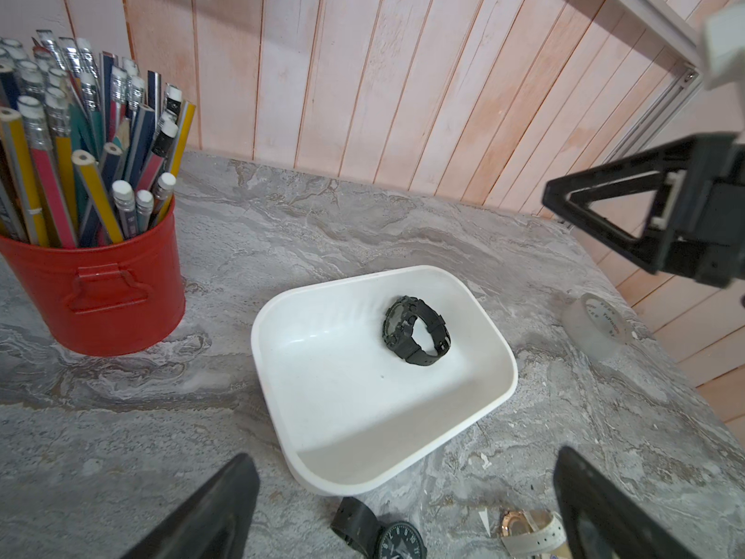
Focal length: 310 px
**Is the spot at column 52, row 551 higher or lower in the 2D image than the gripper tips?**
In the 2D image, the spot at column 52, row 551 appears lower than the gripper tips.

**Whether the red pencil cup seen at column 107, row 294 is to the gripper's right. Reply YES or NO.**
NO

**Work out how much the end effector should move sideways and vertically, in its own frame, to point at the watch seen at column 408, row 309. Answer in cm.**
The in-plane displacement from the gripper axis to the watch seen at column 408, row 309 amounts to 0.3 cm right and 8.1 cm down.

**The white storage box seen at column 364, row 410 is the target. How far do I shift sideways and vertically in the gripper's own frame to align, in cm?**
It's 3.8 cm left and 14.5 cm down in the gripper's frame.

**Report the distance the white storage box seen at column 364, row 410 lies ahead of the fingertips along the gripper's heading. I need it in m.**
0.153 m from the fingertips.

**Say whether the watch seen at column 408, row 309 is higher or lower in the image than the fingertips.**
The watch seen at column 408, row 309 is higher in the image.

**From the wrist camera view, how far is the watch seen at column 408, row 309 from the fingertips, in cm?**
Roughly 23.4 cm.

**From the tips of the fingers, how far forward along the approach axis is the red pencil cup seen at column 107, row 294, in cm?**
I'd say 11.9 cm.

